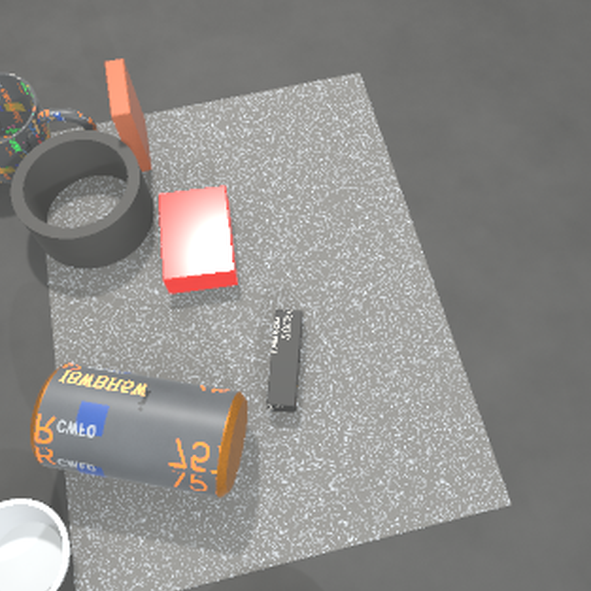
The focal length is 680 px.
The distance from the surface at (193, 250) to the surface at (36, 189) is 133 millimeters.
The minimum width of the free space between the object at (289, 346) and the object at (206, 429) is 13 millimeters.
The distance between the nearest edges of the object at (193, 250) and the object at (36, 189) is 8 millimeters.
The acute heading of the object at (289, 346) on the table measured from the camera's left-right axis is 86°.
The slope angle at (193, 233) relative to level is 0°.
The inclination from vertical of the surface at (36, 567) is 90°.
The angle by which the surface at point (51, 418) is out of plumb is 74°.
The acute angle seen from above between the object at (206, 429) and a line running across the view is 10°.
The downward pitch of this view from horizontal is 66°.
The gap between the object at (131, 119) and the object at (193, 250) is 41 millimeters.
